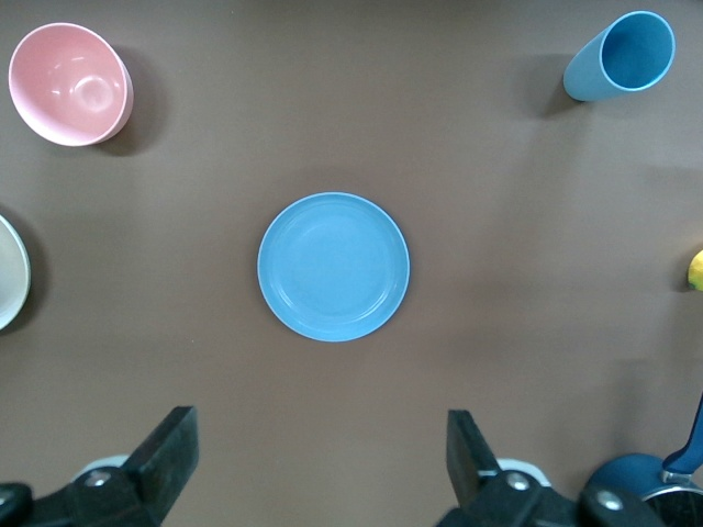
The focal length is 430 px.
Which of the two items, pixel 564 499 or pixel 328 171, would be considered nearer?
pixel 564 499

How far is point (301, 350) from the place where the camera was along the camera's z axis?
601 mm

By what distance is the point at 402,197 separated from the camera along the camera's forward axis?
566mm

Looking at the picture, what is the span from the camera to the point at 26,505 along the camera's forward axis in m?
0.101

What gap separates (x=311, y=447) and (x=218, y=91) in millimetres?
511

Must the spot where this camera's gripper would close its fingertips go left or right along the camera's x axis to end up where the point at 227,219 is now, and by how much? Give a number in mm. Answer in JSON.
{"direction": "left", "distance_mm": 159}

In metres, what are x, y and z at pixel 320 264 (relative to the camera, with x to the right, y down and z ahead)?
(-0.046, -0.002, 0.576)

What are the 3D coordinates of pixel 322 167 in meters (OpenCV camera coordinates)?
(-0.042, -0.129, 0.560)

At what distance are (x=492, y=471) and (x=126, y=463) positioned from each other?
0.323 ft

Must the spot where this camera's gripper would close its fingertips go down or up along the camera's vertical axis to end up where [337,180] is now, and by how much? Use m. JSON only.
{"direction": "up", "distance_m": 0.172}

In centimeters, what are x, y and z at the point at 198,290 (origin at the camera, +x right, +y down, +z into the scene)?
(-21.5, 3.5, 58.6)

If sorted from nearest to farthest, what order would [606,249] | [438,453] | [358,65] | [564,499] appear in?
1. [564,499]
2. [358,65]
3. [606,249]
4. [438,453]

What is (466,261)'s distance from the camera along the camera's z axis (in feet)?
1.906

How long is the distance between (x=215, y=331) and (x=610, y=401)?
1.897 feet

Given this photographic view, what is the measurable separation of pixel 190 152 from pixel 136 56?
134 millimetres

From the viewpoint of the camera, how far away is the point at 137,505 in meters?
0.093

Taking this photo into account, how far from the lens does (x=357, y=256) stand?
57.5 cm

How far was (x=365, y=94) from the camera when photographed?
21.45 inches

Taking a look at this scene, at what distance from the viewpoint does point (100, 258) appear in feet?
1.895

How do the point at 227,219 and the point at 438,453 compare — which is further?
the point at 438,453

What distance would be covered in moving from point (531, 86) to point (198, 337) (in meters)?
0.560

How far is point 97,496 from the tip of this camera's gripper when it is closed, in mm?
82

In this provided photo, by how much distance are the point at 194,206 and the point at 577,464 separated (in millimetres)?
669

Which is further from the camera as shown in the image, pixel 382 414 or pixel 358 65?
pixel 382 414

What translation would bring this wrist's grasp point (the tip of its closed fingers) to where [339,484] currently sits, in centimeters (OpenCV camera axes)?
(-1.1, 27.1, 47.2)

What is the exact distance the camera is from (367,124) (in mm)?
551

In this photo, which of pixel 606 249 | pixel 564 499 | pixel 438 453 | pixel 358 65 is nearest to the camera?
pixel 564 499
